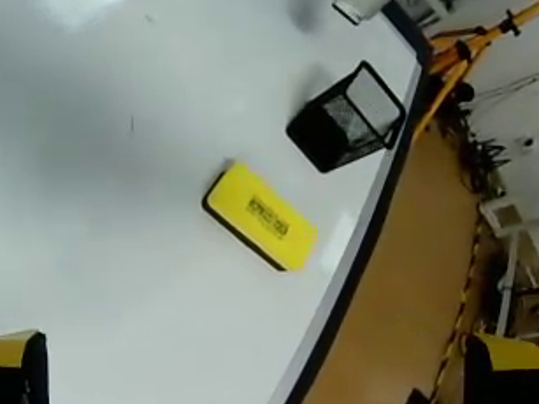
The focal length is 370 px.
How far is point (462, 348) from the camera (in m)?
1.757
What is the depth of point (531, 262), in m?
2.727
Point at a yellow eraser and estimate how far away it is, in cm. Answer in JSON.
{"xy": [241, 202], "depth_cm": 32.9}
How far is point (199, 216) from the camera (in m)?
0.328
